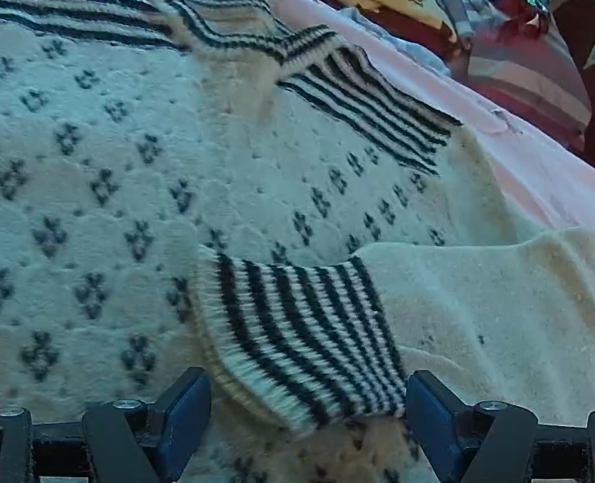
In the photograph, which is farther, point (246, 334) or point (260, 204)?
point (260, 204)

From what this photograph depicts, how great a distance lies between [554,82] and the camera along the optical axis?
1.260 meters

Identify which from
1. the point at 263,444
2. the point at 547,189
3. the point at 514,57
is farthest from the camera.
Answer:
the point at 514,57

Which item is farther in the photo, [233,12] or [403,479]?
[233,12]

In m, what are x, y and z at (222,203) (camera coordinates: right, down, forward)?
(-0.030, -0.015, 0.210)

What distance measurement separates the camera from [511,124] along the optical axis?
48.0 cm

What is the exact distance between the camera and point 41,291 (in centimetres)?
14.9

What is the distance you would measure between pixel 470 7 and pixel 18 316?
1.484 m

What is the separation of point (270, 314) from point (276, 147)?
98 mm

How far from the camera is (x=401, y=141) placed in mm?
316

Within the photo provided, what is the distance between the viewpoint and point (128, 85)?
0.709ft

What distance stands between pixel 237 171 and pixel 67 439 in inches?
5.96

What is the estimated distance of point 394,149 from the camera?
0.997 ft

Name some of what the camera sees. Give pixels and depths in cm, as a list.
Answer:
- cream knitted sweater (42, 161): 17.2 cm
- striped cuff (305, 331): 17.5 cm

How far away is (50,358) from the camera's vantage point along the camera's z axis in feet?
0.456

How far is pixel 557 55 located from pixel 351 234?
1.346 metres

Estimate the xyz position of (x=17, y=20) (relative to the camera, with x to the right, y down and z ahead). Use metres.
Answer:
(-0.123, -0.098, 0.197)

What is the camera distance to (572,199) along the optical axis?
1.527 feet
